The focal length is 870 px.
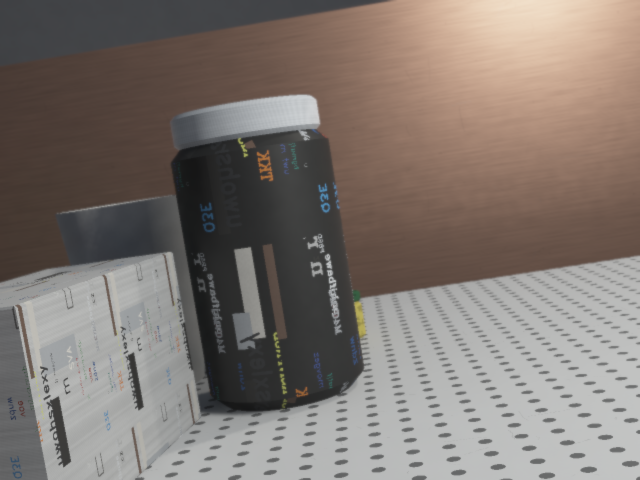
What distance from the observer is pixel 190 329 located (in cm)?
44.9

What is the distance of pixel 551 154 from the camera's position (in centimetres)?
91.8

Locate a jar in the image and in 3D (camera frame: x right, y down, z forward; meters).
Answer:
[266,253], at (-0.023, 0.006, 0.365)

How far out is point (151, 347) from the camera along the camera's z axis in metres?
0.342

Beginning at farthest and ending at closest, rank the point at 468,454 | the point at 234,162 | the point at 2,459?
the point at 234,162 → the point at 468,454 → the point at 2,459

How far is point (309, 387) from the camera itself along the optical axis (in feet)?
1.219

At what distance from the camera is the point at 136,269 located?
338 mm

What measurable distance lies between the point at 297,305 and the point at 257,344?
0.078 feet

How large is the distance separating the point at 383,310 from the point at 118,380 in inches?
11.47

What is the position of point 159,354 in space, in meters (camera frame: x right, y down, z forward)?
(-0.065, 0.046, 0.349)

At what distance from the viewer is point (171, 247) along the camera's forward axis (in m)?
0.437

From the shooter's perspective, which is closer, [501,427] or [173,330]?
[501,427]

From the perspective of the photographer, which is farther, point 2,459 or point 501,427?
point 501,427

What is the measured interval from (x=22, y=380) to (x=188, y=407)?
122mm

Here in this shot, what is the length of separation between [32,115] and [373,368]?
63.8 cm

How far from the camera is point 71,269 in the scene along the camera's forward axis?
1.193 ft

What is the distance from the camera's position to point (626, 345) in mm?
392

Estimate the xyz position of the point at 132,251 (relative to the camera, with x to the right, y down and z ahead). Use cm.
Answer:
(-9.2, 0.6, 42.7)
